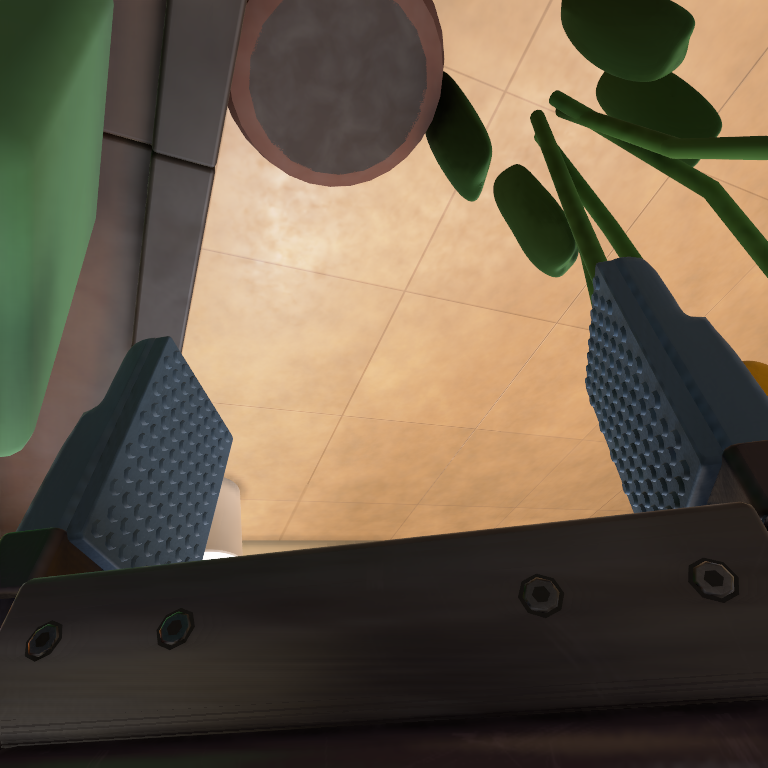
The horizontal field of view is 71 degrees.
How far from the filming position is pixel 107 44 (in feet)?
0.530

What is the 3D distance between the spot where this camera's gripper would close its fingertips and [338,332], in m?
1.325

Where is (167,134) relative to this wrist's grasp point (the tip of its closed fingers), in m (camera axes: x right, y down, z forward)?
(-0.079, -0.084, 0.062)

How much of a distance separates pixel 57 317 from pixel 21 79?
0.222 ft

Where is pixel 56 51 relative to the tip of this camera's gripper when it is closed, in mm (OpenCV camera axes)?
(-69, -63, -20)

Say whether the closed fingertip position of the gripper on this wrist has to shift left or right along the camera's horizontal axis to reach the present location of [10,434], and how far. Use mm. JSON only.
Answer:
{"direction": "left", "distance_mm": 91}

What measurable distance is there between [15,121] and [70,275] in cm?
8.0

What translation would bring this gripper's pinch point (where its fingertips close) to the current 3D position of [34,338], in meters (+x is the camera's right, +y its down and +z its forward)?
(-0.078, -0.005, -0.013)

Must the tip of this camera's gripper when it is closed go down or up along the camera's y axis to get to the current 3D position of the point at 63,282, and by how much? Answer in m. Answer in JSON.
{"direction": "up", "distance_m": 0.023}

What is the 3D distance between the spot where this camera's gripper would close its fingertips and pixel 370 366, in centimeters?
143.5

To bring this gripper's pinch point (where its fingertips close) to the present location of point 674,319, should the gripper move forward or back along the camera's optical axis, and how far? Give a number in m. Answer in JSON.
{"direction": "back", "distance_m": 0.037}

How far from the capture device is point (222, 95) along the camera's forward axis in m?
0.188

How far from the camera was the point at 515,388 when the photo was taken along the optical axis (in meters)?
1.780

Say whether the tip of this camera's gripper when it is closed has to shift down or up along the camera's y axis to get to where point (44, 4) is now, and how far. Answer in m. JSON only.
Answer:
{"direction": "up", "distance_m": 0.080}

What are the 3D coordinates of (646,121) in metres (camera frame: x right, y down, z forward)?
(0.368, -0.368, 0.757)

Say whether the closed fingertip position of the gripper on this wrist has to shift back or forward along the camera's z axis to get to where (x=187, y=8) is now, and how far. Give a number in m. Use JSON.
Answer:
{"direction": "forward", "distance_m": 0.037}

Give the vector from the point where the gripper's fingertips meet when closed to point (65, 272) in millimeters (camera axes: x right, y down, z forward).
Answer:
(-89, -26, 18)

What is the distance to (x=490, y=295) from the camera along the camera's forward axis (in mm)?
1456

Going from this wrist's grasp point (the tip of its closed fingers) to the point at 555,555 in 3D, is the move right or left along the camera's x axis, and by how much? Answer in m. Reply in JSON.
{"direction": "right", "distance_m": 0.019}

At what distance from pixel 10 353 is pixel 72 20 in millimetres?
79
